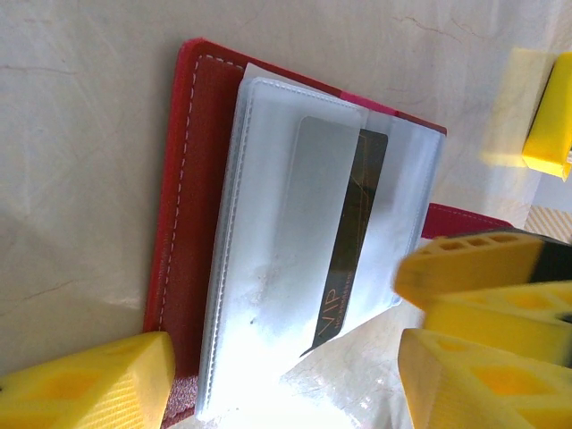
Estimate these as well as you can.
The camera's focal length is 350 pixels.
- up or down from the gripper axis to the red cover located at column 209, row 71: up
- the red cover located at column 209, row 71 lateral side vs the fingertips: left
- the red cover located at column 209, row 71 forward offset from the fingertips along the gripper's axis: 1.4 cm
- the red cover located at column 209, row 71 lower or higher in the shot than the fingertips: higher
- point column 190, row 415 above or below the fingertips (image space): below
